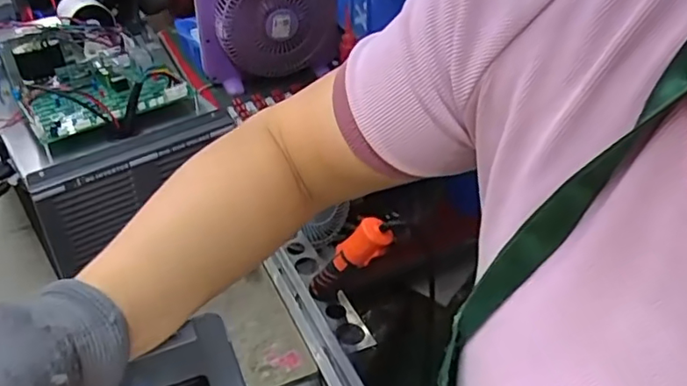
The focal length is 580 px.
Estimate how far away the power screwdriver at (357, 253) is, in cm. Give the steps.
Edges: (385, 221), (314, 297)
Real size across the view ≈ 14.4 cm
Size in pixels = √((385 - 314)² + (297 - 221)²) = 104 px
Depth = focal length · real size / size in pixels = 580 · 14.4 / 104 = 80.3 cm
